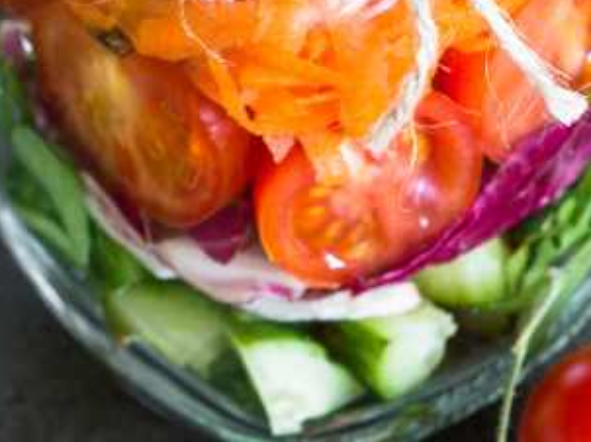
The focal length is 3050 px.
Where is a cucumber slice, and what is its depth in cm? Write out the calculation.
Position in the image: (394, 349)
Edges: (335, 354), (453, 337)
Apparent size = sqrt((453 - 335)^2 + (354 - 337)^2) = 119 px
Actual size ≈ 1.4 cm
Depth = focal length * actual size / apparent size = 3050 * 1.4 / 119 = 35.9 cm
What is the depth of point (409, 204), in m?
0.352
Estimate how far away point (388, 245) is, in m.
0.355
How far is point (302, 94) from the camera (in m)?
0.334
